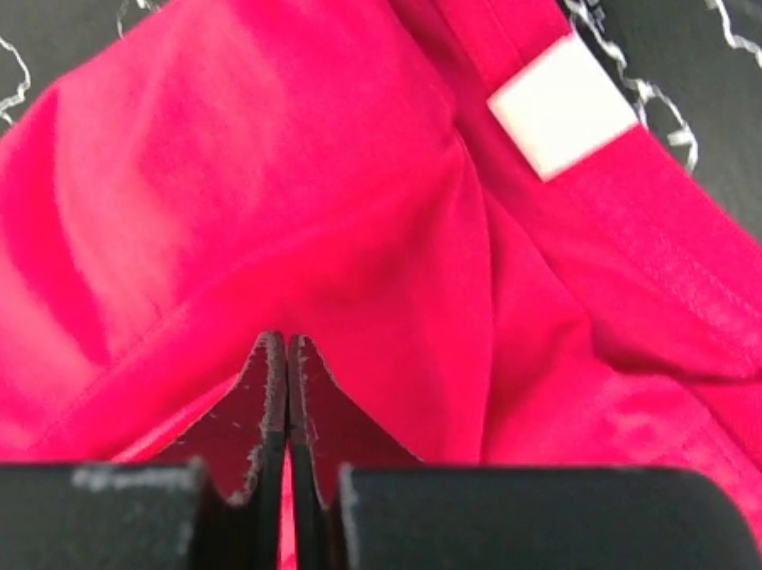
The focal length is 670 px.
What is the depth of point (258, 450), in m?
0.084
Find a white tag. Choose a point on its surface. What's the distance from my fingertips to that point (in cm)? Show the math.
Where the fingertips would meet: at (286, 352), depth ≈ 14.9 cm
White tag: at (561, 107), depth ≈ 16.5 cm
Forward = object depth − fingertip depth = 16.5 − 14.9 = 1.6 cm
Right of the fingertips ≈ 6.8 cm
Down from the fingertips ≈ -5.9 cm
Total distance = √(forward² + right² + down²) = √(1.6² + 6.8² + (-5.9)²) = 9.1 cm
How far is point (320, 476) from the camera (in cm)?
7.4
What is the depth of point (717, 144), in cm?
17.2
